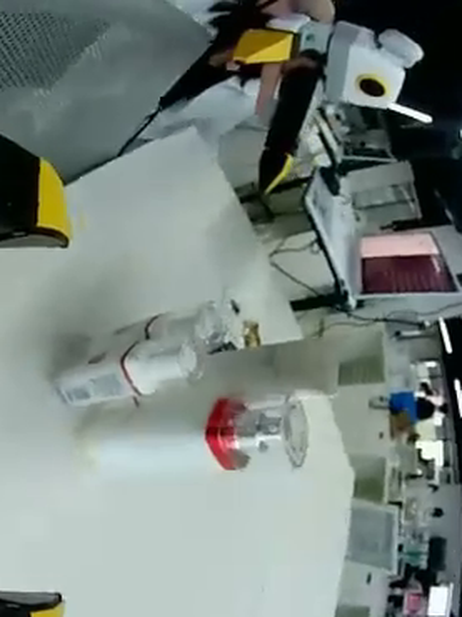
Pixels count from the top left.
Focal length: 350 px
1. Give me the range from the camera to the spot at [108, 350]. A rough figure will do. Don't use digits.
twenty-two centimetres
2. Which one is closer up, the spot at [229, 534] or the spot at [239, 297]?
the spot at [229, 534]
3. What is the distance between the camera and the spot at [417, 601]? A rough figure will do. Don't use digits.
three hundred thirteen centimetres
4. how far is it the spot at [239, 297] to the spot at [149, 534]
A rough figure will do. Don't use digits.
thirty-eight centimetres
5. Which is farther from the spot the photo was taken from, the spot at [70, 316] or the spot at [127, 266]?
the spot at [127, 266]
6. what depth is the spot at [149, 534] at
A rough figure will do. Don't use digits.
twenty-seven centimetres
